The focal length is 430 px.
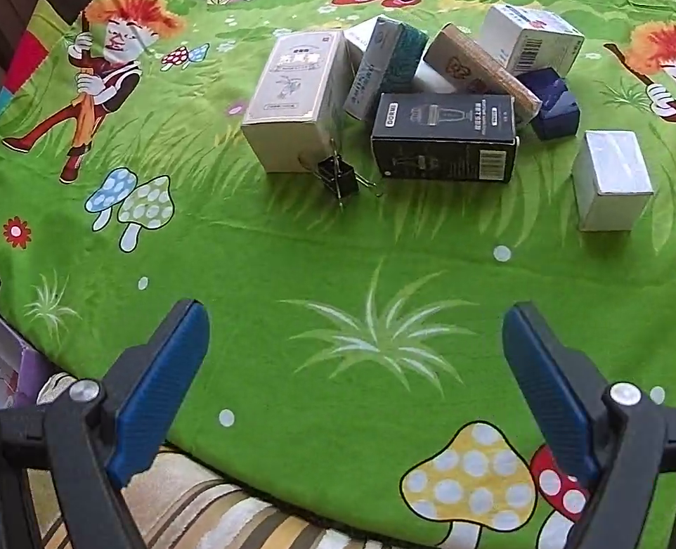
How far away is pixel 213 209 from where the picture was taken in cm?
29.3

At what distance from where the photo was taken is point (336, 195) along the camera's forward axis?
0.27 metres

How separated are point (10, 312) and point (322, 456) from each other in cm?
29.3

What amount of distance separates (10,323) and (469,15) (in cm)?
49.8

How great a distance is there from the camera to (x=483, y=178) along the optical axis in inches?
9.76

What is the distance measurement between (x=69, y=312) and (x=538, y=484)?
1.062ft

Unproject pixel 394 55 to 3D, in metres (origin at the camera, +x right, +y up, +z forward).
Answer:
(0.035, 0.136, 0.243)

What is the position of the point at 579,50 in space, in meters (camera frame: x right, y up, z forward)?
(0.201, 0.175, 0.279)

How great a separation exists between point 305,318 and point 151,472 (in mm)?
124

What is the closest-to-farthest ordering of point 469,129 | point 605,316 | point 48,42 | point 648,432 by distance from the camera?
1. point 648,432
2. point 605,316
3. point 469,129
4. point 48,42

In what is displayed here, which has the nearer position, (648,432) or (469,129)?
(648,432)

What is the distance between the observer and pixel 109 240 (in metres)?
0.30

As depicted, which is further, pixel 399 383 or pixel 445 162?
pixel 445 162

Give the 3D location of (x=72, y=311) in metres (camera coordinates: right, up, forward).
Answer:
(-0.200, -0.038, 0.284)

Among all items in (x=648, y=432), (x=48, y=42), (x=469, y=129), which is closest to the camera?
(x=648, y=432)

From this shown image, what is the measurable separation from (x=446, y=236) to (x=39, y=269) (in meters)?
0.33

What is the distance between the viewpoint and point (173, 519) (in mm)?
171

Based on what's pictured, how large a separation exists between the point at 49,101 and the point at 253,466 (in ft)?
1.40

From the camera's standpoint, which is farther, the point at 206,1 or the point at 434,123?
the point at 206,1

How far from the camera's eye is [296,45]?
0.28m

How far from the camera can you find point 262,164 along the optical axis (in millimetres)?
289

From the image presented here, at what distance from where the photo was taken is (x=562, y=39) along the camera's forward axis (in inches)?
9.43

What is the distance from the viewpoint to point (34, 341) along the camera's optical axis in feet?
0.93
